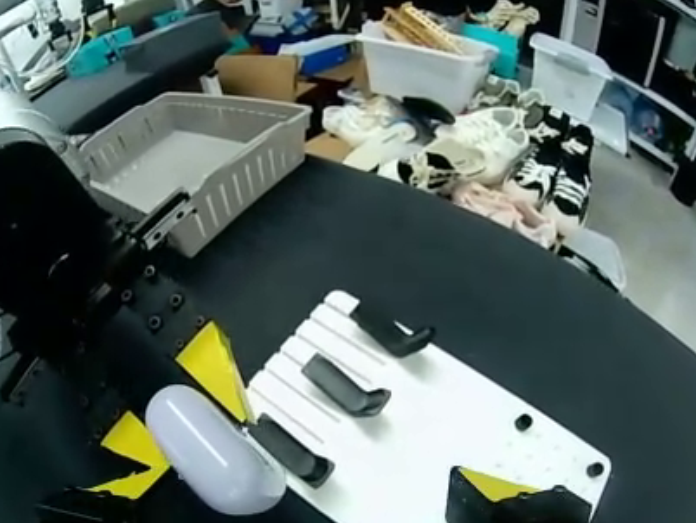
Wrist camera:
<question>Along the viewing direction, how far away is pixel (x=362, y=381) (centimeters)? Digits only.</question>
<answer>27.4</answer>
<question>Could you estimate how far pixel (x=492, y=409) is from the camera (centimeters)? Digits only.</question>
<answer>25.4</answer>
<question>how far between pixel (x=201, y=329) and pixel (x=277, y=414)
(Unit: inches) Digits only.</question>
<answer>6.4</answer>
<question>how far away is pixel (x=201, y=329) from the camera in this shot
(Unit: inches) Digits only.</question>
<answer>4.9</answer>
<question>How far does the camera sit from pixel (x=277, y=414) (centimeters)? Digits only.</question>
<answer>25.8</answer>
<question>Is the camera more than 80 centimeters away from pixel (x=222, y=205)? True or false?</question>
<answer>False</answer>
